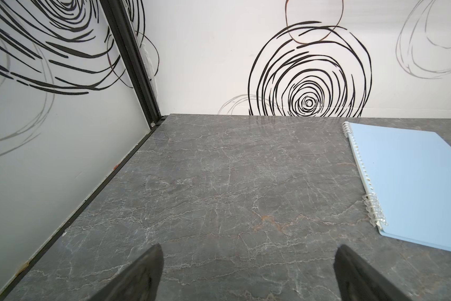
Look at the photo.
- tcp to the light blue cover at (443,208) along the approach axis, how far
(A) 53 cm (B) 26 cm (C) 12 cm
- C
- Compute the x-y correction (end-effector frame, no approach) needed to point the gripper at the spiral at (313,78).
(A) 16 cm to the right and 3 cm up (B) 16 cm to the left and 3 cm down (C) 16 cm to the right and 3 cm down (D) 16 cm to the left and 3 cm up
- A
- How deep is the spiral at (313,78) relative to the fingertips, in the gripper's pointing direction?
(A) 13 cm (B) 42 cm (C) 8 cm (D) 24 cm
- B
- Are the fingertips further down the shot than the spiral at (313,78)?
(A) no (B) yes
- B
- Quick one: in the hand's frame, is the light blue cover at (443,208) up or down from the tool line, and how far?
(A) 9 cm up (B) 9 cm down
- B
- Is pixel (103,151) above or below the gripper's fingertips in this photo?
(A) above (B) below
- A
